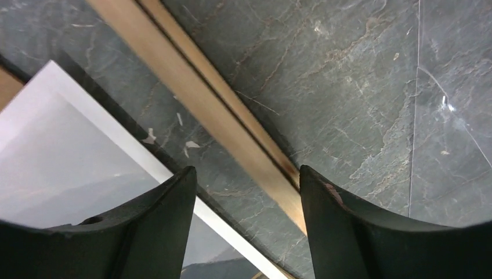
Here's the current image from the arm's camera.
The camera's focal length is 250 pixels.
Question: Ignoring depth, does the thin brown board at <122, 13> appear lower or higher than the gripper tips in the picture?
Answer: Higher

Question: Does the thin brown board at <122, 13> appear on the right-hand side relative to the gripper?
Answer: No

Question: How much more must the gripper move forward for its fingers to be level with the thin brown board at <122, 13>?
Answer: Around 3.6 cm

